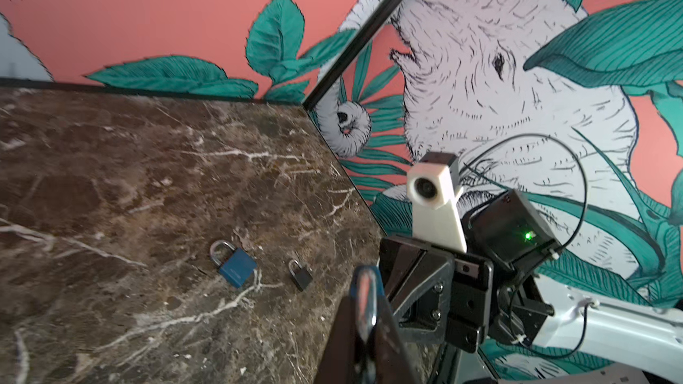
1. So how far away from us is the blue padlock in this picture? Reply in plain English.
Around 40.5 cm.
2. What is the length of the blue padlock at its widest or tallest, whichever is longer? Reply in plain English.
I make the blue padlock about 7.3 cm.
